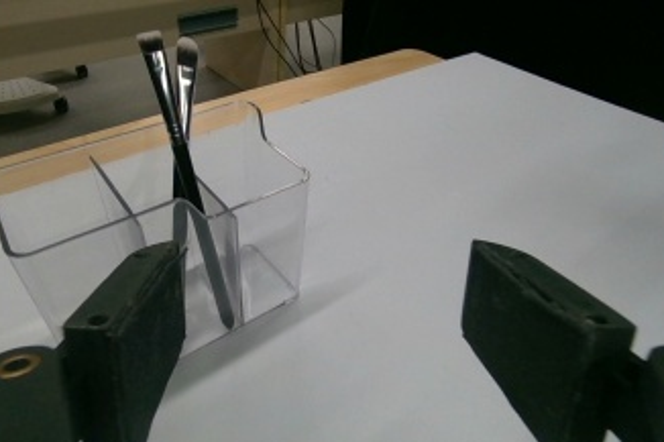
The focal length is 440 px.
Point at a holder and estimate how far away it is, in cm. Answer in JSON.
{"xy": [82, 206], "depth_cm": 20.4}
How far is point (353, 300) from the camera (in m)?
0.266
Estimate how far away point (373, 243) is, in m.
0.303
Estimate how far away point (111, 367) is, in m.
0.064
